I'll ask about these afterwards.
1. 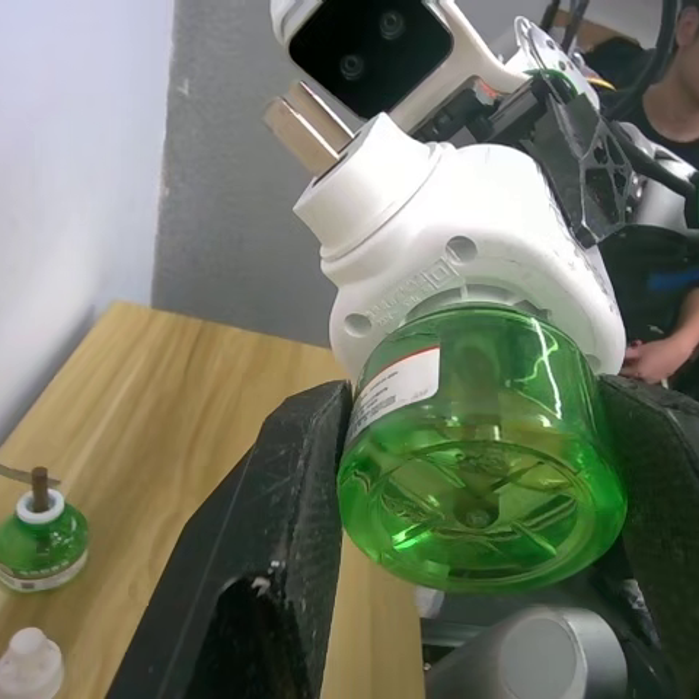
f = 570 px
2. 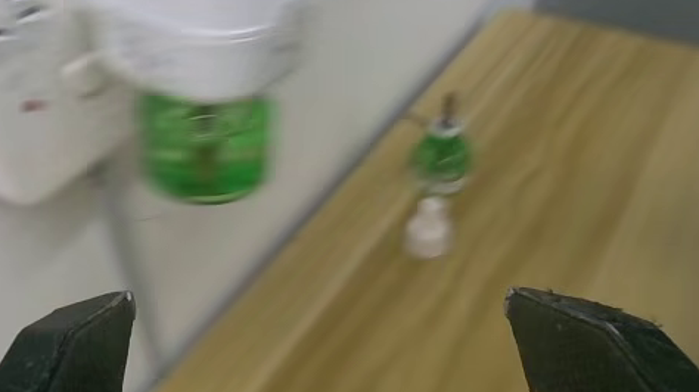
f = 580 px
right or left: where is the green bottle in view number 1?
right
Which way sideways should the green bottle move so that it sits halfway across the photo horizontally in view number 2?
right
